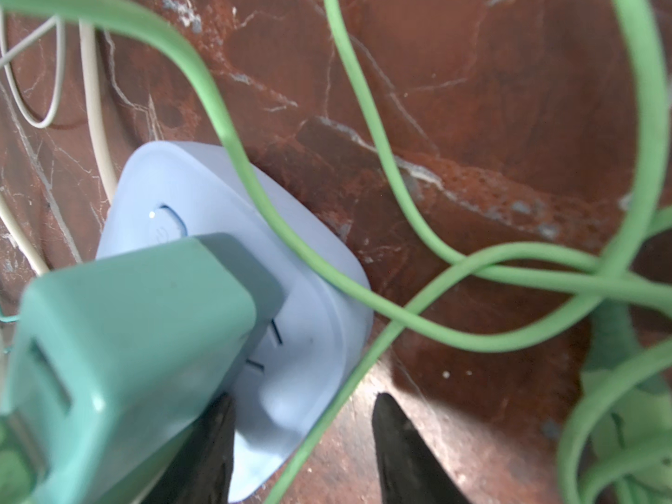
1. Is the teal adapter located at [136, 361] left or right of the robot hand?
Left.
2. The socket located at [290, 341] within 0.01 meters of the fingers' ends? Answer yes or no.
No.
